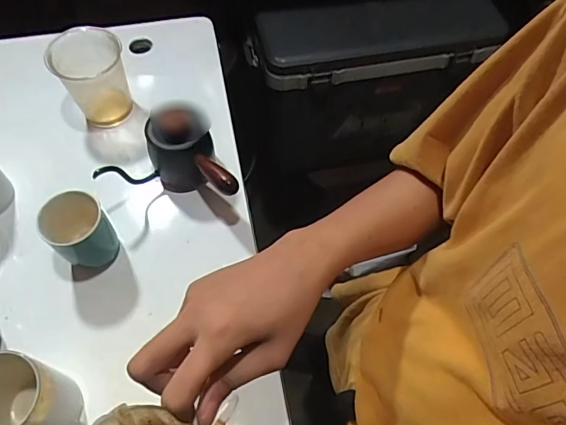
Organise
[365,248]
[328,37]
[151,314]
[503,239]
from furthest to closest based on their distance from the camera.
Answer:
[328,37]
[151,314]
[365,248]
[503,239]

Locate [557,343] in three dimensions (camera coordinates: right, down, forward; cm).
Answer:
(14.0, 6.7, 23.5)

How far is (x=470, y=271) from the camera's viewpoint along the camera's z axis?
0.314m

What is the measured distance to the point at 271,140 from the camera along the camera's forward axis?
1.010 metres

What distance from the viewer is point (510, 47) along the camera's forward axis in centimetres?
30.9

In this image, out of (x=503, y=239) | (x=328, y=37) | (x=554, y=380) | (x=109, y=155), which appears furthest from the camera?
(x=328, y=37)

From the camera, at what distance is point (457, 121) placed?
367 millimetres

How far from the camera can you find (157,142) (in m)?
0.544

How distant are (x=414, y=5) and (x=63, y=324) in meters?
0.878

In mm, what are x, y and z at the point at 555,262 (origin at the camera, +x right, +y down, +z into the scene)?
(141, 26, 239)

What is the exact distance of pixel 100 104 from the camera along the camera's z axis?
24.98 inches

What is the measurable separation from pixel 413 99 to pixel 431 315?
74.6 cm

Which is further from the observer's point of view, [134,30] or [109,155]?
[134,30]

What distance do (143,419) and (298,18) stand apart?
0.821 metres

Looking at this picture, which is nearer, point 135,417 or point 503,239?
point 503,239

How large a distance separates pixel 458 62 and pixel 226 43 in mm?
474

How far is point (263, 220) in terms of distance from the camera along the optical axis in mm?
1234

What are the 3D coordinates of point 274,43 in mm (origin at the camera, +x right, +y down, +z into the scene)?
(-18, -350, 953)

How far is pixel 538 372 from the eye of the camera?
24.6 cm

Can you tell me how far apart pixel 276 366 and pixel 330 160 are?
34.42 inches

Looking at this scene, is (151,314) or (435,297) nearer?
(435,297)

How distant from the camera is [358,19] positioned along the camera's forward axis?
0.954 m

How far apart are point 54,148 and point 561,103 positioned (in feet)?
1.833
